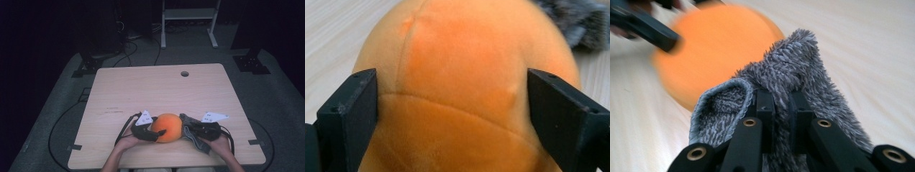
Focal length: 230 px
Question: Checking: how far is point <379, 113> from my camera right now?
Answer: Depth: 9 cm.

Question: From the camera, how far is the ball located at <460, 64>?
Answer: It's roughly 8 cm from the lens.

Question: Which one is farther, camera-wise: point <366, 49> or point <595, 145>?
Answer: It would be point <366, 49>.

